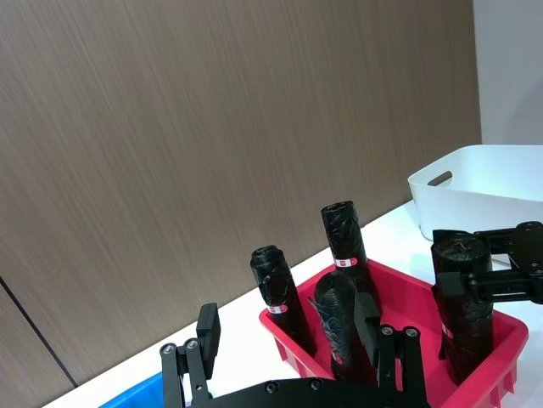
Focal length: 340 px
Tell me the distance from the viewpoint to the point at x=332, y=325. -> 29 centimeters.
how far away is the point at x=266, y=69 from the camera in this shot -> 56 centimeters.
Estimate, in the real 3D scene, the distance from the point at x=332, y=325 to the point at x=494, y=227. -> 32 centimeters.
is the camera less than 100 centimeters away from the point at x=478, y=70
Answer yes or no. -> Yes.
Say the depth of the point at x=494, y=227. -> 47 centimeters.
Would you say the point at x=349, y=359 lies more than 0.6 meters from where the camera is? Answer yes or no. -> No.
